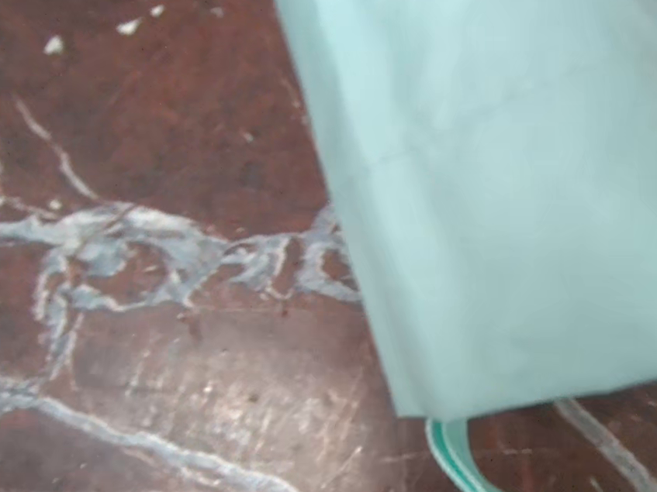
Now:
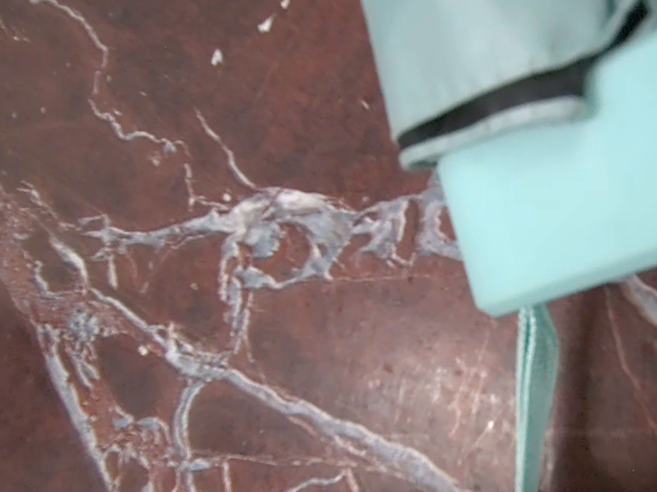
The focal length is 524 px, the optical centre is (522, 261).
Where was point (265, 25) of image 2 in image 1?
[127, 27]
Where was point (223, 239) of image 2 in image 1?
[45, 250]
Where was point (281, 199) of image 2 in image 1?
[133, 217]
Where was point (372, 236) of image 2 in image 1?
[245, 268]
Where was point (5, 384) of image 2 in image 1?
out of view
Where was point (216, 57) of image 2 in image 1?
[53, 45]
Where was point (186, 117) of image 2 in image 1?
out of view
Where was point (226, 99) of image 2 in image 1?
[64, 95]
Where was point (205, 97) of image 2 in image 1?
[32, 86]
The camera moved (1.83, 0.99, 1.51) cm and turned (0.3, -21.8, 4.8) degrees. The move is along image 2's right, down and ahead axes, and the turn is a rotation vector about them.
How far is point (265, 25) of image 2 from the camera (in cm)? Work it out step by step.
Match in image 1: (127, 27)
Lens distortion: small, but non-square pixels can throw off triangulation
Estimated depth ≈ 11.8 cm
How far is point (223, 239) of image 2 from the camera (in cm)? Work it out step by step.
Match in image 1: (45, 250)
Lens distortion: small
With the camera's turn undone = (45, 250) rotated by (-0.3, 21.8, -4.8) degrees = (326, 279)
Shift in x = 326 - 223 = 103 px
Pixels from centre = 326 - 522 = -196 px
Depth = (focal length * move right - pixels from centre * move ahead) / shift = (524 * 1.83 - (-196) * 1.51) / 103 = (958.92 - (-295.96)) / 103 = 1254.88 / 103 = 12.2 cm
